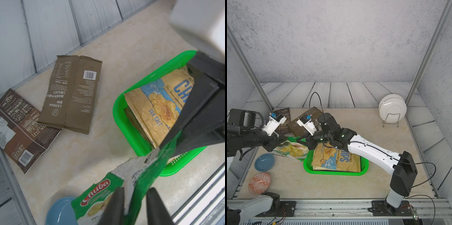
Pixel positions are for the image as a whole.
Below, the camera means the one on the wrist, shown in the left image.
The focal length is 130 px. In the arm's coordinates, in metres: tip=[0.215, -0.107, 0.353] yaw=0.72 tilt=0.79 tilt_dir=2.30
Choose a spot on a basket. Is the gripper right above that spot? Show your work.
Basket: pixel (118, 109)
Where the gripper would land: (131, 189)
Offset right in the picture ≈ -0.040 m
Offset up in the picture ≈ 0.165 m
Picture right, in the arm's axes = (cos(yaw), sin(yaw)) = (cos(0.72), sin(0.72)) = (0.752, 0.659)
Picture up, in the arm's axes = (-sin(yaw), cos(yaw)) = (-0.659, 0.752)
Move = offset right × picture right + offset up × picture up = -0.040 × (0.752, 0.659) + 0.165 × (-0.659, 0.752) = (-0.139, 0.098) m
Goal = tip + move = (0.215, -0.107) + (-0.139, 0.098) = (0.076, -0.009) m
Distance to move = √((-0.139)² + 0.098²) = 0.170 m
Lined up (within 0.02 m)? 0.170 ≥ 0.02, so no
